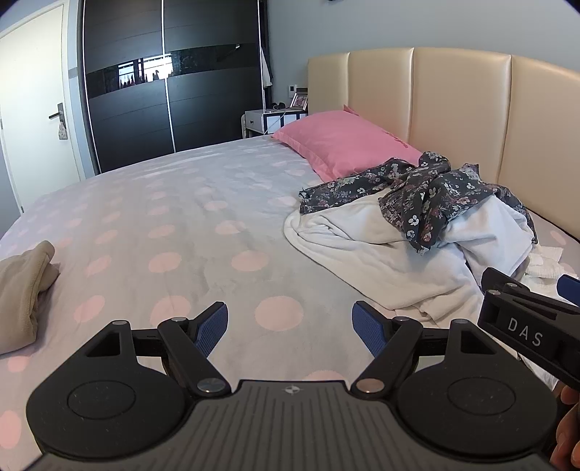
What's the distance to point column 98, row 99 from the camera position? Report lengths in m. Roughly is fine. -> about 1.58 meters
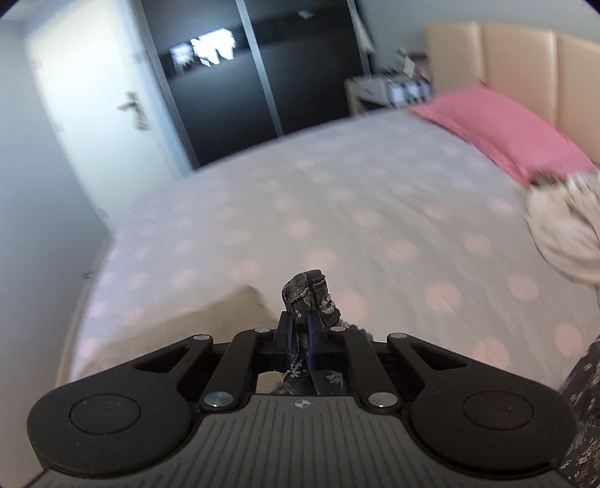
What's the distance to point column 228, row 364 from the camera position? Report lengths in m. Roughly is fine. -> about 0.08 meters
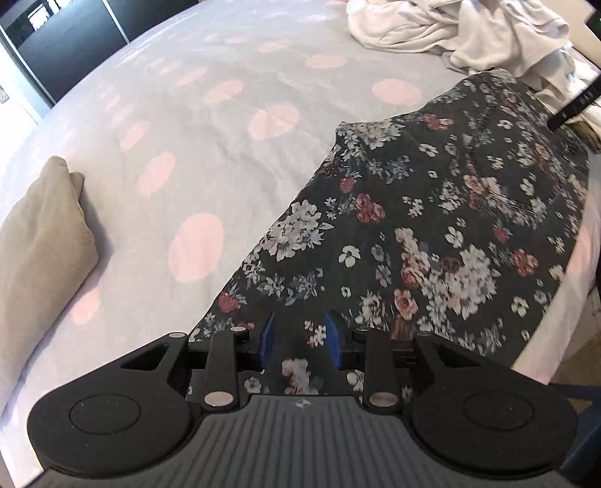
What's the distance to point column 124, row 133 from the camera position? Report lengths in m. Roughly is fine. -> about 0.43 meters
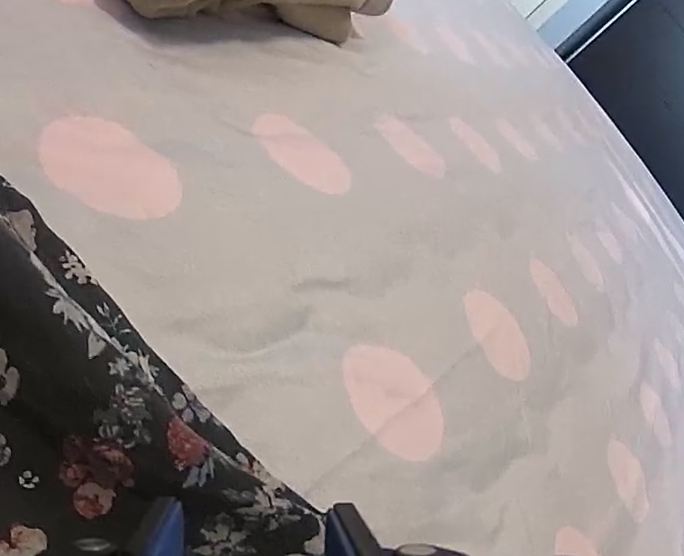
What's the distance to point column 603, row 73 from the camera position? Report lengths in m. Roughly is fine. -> about 2.32 meters
